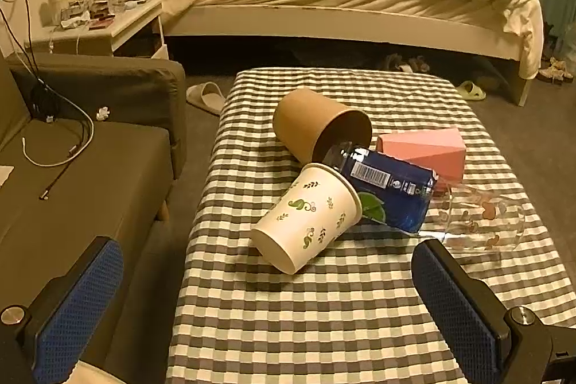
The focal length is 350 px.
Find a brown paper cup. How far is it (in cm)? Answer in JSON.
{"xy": [309, 121], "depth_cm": 36.0}
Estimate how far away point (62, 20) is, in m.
0.999
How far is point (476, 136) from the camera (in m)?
0.451
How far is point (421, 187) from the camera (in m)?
0.292
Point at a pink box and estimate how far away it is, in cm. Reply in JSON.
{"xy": [437, 150], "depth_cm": 34.5}
